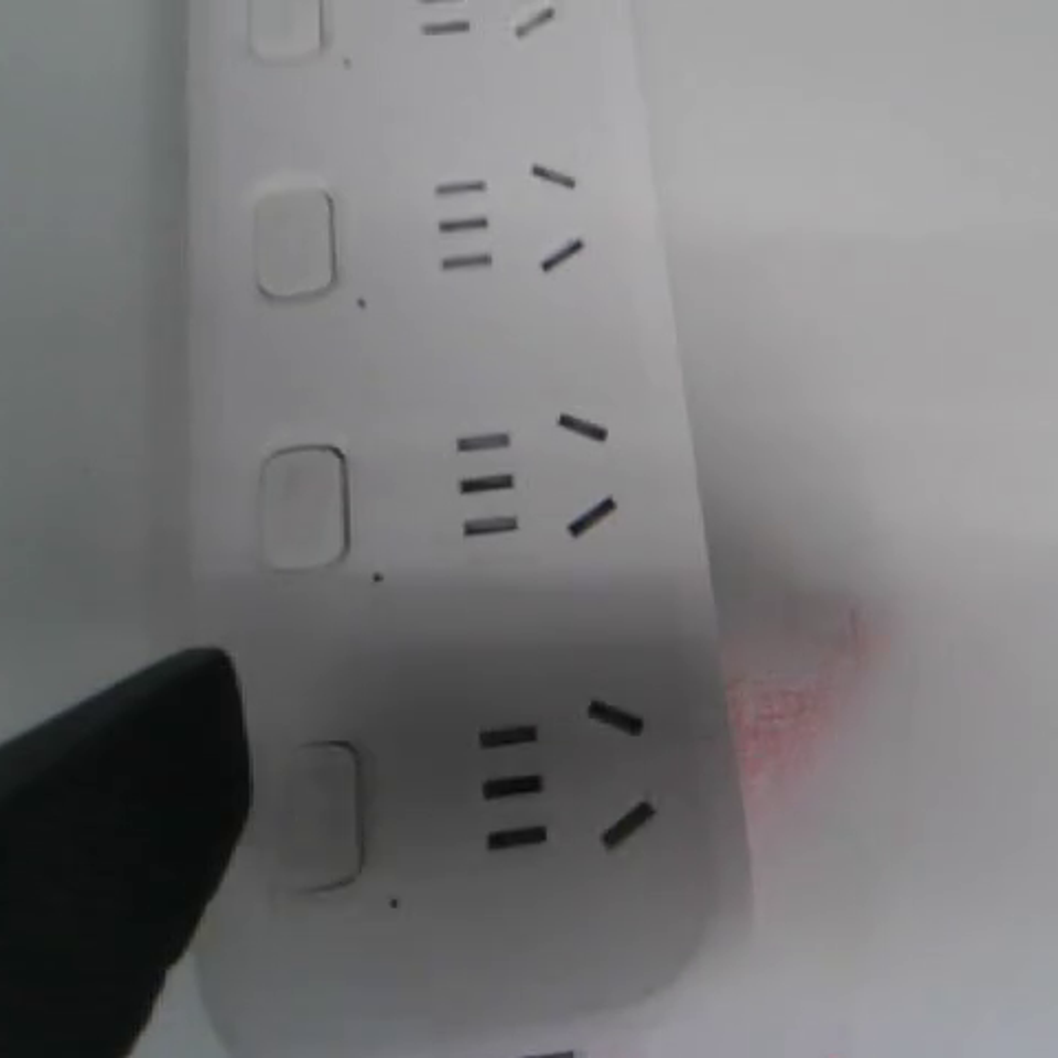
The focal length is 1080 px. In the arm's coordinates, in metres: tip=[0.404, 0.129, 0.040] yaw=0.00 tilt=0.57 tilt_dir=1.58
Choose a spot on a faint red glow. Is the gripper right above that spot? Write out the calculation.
Faint red glow: at (790, 695)
Going straight down, the gripper lands at: (683, 779)
Offset right in the picture ≈ 0.019 m
Offset up in the picture ≈ 0.012 m
Picture right, in the arm's axes = (cos(yaw), sin(yaw)) = (cos(0.00), sin(0.00)) = (1.000, 0.000)
Picture up, in the arm's axes = (-sin(yaw), cos(yaw)) = (0.000, 1.000)
Move = offset right * picture right + offset up * picture up = 0.019 * (1.000, 0.000) + 0.012 * (0.000, 1.000) = (0.019, 0.012) m
Goal = tip + move = (0.404, 0.129) + (0.019, 0.012) = (0.423, 0.141) m
Distance to move = sqrt(0.019^2 + 0.012^2) = 0.022 m
Lined up (within 0.02 m)? 0.022 >= 0.02, so no
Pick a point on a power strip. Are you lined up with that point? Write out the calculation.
Power strip: at (549, 664)
Going straight down, the gripper lands at: (683, 779)
Offset right in the picture ≈ -0.019 m
Offset up in the picture ≈ 0.015 m
Picture right, in the arm's axes = (cos(yaw), sin(yaw)) = (cos(0.00), sin(0.00)) = (1.000, 0.000)
Picture up, in the arm's axes = (-sin(yaw), cos(yaw)) = (0.000, 1.000)
Move = offset right * picture right + offset up * picture up = -0.019 * (1.000, 0.000) + 0.015 * (0.000, 1.000) = (-0.019, 0.015) m
Goal = tip + move = (0.404, 0.129) + (-0.019, 0.015) = (0.385, 0.144) m
Distance to move = sqrt((-0.019)^2 + 0.015^2) = 0.024 m
Lined up (within 0.02 m)? 0.024 >= 0.02, so no
